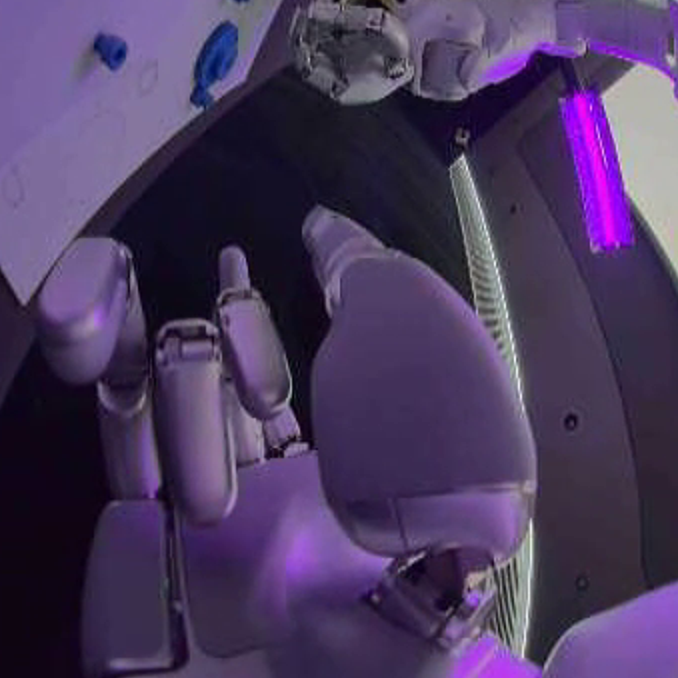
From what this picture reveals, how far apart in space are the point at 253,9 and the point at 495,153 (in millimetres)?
3004

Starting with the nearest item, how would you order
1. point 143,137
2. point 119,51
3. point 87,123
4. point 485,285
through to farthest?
point 119,51
point 87,123
point 143,137
point 485,285

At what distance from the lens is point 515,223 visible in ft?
6.480

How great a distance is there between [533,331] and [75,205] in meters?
2.214

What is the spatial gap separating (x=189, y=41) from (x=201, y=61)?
36 mm

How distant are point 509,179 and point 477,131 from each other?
2.485ft

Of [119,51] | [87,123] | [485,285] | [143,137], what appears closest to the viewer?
[119,51]

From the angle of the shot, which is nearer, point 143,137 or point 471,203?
point 143,137

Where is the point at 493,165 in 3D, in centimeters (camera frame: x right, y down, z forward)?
(162.8, -137.2, 229.2)

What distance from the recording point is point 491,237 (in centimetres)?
216.1

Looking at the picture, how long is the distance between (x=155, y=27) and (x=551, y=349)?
2.131m

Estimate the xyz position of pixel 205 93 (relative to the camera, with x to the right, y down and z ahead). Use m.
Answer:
(-0.137, -0.203, 0.207)

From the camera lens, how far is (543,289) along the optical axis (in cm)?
166.6

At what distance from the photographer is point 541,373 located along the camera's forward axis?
1.551m

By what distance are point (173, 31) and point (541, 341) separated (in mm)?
2147

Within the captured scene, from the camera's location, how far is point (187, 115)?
224 mm

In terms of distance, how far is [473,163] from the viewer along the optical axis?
2.535 meters

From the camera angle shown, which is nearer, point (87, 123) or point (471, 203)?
point (87, 123)

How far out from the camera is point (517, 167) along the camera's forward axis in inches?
80.26

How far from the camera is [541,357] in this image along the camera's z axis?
1577mm

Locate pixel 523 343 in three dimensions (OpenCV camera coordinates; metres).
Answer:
(1.327, 0.057, 1.710)

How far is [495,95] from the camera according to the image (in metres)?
2.136
